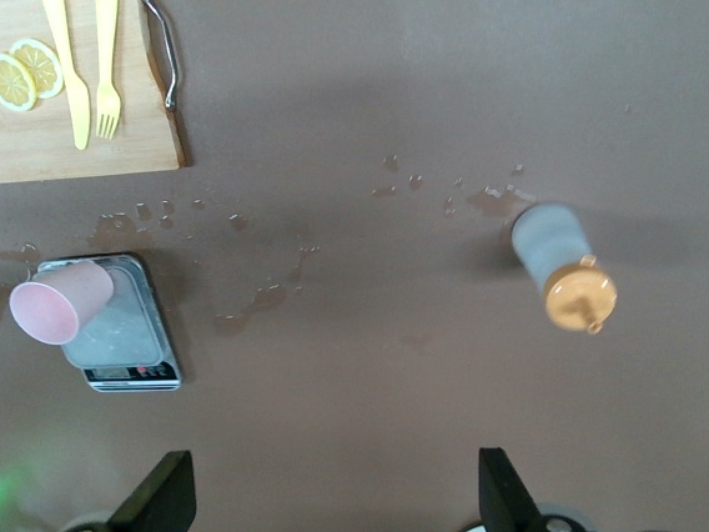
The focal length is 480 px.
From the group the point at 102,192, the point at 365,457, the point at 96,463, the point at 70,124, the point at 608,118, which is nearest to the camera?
the point at 608,118

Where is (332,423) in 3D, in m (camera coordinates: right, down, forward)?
(-0.031, 0.225, 0.681)

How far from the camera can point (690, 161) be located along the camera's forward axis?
46.9 centimetres

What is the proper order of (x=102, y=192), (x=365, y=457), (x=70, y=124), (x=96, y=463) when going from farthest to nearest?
(x=96, y=463), (x=365, y=457), (x=102, y=192), (x=70, y=124)

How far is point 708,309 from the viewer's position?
526 mm

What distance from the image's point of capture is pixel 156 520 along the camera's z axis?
0.400 feet

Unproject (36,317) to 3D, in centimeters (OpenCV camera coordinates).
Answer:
(-34.2, 5.6, 52.5)

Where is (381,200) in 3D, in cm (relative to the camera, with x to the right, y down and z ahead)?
(3.0, -7.2, 53.8)

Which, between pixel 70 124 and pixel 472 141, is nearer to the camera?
pixel 472 141

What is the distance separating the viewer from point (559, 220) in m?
0.482

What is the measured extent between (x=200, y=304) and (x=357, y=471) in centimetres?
33.8

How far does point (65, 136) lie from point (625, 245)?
629mm

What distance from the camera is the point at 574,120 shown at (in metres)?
0.472

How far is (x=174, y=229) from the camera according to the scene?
595 mm

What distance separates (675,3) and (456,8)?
192 millimetres

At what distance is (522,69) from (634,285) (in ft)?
0.883

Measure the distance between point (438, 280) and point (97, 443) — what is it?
0.618 m

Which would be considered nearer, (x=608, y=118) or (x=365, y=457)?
(x=608, y=118)

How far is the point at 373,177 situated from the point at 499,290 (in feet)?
0.642

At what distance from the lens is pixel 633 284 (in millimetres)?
529

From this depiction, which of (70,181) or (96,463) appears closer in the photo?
(70,181)

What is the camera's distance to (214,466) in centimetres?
75.6

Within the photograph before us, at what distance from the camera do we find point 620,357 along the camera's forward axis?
1.862 ft
